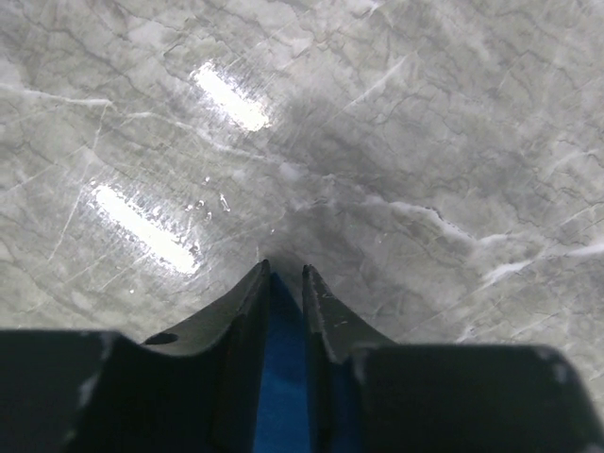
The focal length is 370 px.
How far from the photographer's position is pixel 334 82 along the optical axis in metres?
0.139

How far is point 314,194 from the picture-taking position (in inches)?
5.82

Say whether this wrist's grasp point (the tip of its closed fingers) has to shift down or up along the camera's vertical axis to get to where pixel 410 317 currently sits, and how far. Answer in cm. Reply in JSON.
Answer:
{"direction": "down", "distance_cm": 2.1}

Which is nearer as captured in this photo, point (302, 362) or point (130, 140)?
point (130, 140)

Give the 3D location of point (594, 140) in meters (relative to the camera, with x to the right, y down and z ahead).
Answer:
(0.118, -0.036, 0.147)

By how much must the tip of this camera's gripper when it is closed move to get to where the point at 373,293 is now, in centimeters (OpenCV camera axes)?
(3.7, 1.0, 0.8)

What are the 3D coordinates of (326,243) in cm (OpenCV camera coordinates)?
(1.0, 0.6, 15.2)

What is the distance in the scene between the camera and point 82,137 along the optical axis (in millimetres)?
140

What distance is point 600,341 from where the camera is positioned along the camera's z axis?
16.6 centimetres

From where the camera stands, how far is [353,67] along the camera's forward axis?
0.454 feet

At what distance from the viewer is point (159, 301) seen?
15.5 cm

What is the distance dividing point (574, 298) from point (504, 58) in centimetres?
10.8

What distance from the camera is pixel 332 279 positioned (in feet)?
0.511

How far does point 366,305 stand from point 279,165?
0.069 m

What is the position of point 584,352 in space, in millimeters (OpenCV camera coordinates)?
(130, 57, 167)

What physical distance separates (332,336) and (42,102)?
13.8cm

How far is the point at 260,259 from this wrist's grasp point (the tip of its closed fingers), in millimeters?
12

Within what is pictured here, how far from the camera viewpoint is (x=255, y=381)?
4.02 inches

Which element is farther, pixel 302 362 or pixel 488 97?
pixel 302 362

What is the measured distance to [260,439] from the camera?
17.1 centimetres

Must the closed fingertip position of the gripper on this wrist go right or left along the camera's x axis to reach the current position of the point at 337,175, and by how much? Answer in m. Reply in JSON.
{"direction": "right", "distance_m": 0.020}

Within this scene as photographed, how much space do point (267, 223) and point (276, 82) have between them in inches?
2.13
